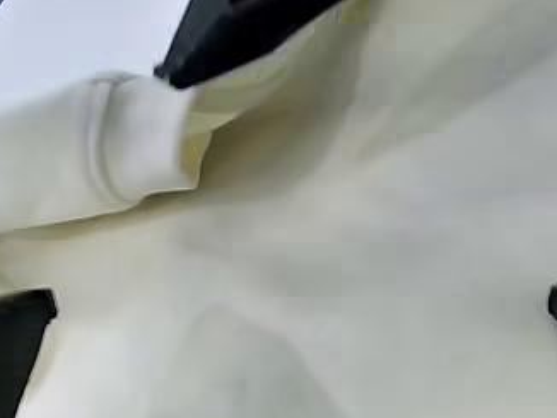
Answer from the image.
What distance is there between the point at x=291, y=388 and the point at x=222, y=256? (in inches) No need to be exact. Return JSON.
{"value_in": 2}
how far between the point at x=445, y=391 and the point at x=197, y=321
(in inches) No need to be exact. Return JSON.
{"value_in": 3}
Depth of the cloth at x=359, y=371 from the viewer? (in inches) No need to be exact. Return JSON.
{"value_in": 4}
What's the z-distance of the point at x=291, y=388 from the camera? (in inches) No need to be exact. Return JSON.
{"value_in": 5}
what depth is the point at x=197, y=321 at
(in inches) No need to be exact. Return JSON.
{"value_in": 6}
